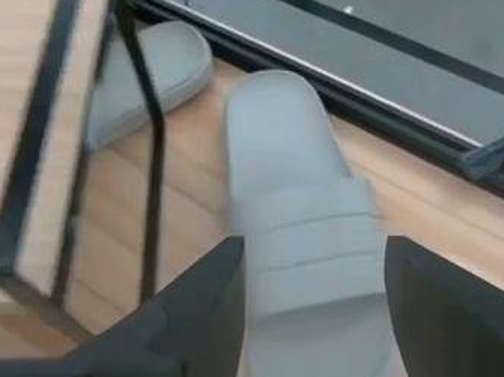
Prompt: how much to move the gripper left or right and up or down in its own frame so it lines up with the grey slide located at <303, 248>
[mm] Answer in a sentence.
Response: Move 5 millimetres to the right and 83 millimetres down.

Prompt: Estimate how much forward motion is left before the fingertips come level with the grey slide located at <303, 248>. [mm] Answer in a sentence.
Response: That'd be 147 millimetres.

